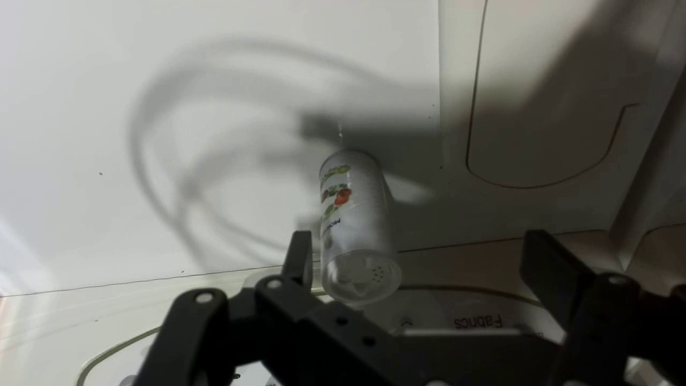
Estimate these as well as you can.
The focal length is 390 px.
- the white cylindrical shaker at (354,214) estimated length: 9.4 cm
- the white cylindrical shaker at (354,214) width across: 3.8 cm
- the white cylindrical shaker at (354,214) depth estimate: 20.5 cm
